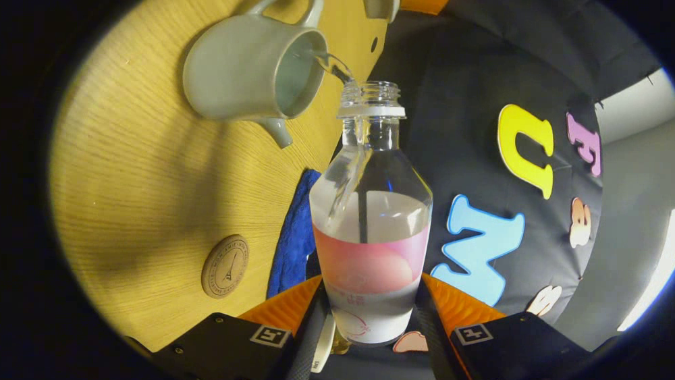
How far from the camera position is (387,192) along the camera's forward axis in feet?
0.26

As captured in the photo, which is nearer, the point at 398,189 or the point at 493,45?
the point at 398,189

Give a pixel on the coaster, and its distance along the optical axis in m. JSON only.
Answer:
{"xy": [225, 265], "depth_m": 0.178}

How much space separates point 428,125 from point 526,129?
383mm

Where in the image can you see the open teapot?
(244, 73)

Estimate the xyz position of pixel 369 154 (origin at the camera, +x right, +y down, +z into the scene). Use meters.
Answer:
(0.013, -0.016, 0.084)

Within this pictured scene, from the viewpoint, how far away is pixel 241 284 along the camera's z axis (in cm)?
23.4

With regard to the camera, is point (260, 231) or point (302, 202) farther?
point (302, 202)

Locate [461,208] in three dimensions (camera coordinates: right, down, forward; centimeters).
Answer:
(29.9, 5.5, 46.0)

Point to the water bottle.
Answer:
[372,231]

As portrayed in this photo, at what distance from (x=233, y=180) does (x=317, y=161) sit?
0.26m

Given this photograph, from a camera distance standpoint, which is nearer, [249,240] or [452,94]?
[249,240]

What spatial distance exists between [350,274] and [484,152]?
58.0 centimetres

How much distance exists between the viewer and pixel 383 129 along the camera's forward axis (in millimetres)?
82

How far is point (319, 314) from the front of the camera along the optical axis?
9.8 cm

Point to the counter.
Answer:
(140, 192)

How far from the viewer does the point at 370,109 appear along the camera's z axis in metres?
0.08

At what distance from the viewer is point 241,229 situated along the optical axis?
217 mm

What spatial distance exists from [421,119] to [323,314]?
55.4 cm

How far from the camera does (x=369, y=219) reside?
0.251ft

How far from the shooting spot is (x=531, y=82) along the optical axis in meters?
0.44
